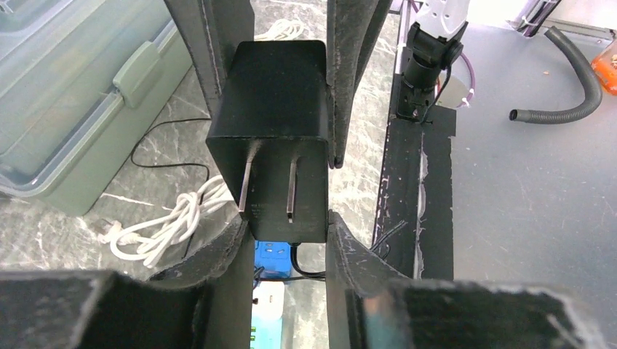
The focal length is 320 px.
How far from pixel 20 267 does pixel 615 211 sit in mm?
898

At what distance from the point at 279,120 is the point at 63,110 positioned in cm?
42.0

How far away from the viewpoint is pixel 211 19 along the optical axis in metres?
0.09

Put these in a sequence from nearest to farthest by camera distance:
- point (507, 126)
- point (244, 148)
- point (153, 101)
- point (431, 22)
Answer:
point (244, 148) < point (431, 22) < point (153, 101) < point (507, 126)

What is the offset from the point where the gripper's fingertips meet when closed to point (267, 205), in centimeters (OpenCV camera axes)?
(-0.8, -0.8, -4.3)

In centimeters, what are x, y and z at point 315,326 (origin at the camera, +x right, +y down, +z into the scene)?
(1.0, 19.4, 40.3)

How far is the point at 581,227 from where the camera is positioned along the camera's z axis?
0.49 metres

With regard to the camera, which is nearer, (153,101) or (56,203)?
(56,203)

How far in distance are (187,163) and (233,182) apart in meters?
0.45

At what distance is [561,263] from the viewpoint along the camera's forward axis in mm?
460

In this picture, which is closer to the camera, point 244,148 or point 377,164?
point 244,148

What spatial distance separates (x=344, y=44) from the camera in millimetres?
85

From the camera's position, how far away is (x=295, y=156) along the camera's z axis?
8.4 centimetres

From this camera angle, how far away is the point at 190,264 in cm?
8.6

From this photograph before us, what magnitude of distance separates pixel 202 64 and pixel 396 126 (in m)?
0.52

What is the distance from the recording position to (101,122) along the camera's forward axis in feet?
1.35

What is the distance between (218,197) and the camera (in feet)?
1.47

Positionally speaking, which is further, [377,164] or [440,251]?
[377,164]

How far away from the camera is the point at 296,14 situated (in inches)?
28.48

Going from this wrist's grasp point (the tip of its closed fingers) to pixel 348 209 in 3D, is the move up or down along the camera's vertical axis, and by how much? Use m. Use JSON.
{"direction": "down", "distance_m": 0.034}

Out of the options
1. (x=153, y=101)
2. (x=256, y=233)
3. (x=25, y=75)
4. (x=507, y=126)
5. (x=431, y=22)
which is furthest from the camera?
(x=507, y=126)

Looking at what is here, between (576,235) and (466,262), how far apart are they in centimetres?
19.5

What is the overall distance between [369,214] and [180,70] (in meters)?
0.42

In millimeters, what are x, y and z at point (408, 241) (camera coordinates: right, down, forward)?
(150, 96, 466)

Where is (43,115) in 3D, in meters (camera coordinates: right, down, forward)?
(-0.304, -0.071, 0.357)

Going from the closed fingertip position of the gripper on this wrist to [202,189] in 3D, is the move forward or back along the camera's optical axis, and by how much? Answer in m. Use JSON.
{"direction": "forward", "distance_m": 0.292}

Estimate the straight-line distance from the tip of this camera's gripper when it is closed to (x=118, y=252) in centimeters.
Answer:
34.4
